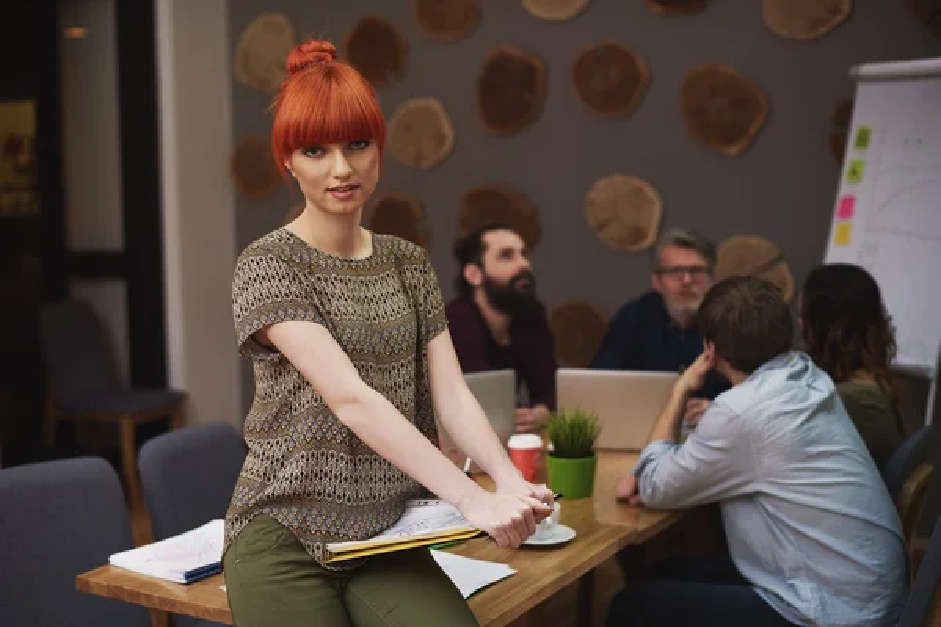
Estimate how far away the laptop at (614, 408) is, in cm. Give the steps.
Edge pixels: (556, 374), (677, 379)
Actual size ≈ 31.5 cm
Size in pixels = √((677 − 556)² + (379 − 374)²) = 121 px
Focal length ≈ 1030 px
Distance from the camera = focal length × actual size / size in pixels = 1030 × 31.5 / 121 = 268.1 cm
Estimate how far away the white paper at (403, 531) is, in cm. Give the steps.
Edge pixels: (326, 548), (477, 530)
Actual size ≈ 20.9 cm
Size in pixels = √((477 − 326)² + (548 − 530)²) = 152 px
Distance from the camera = focal length × actual size / size in pixels = 1030 × 20.9 / 152 = 141.6 cm
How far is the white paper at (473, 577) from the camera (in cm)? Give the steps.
Edge pixels: (431, 554), (516, 572)
Actual size ≈ 14.7 cm
Size in pixels = √((516 − 431)² + (572 − 554)²) = 87 px
Distance from the camera = focal length × actual size / size in pixels = 1030 × 14.7 / 87 = 174.0 cm
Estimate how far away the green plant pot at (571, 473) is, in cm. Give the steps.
Edge pixels: (547, 476), (595, 476)
Actual size ≈ 10.6 cm
Size in pixels = 595 − 547 = 48 px
Distance from the camera = focal length × actual size / size in pixels = 1030 × 10.6 / 48 = 227.5 cm
